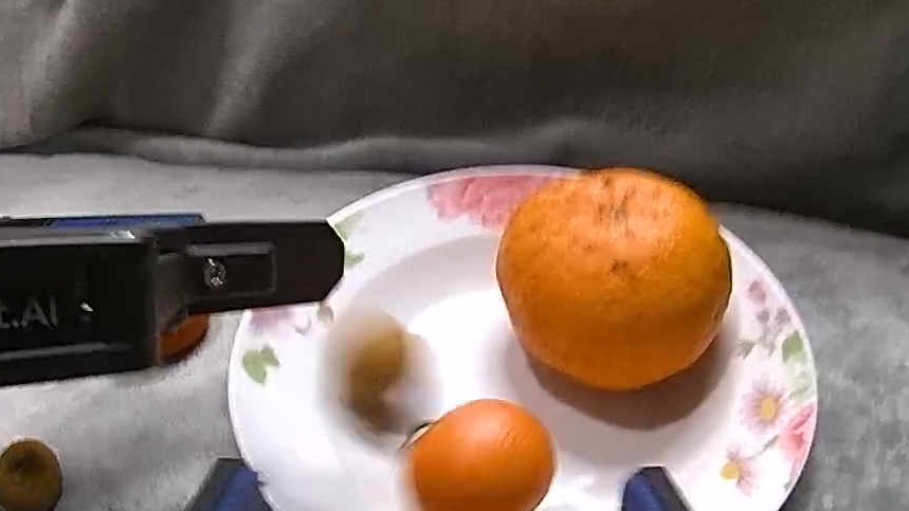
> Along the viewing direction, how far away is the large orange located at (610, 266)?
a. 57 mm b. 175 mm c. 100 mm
b
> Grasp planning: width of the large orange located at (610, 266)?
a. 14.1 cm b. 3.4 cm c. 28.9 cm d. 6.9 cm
d
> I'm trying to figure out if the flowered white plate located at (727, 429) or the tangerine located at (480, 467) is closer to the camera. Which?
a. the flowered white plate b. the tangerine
b
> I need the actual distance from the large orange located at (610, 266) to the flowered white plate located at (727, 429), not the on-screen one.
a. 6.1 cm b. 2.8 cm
a
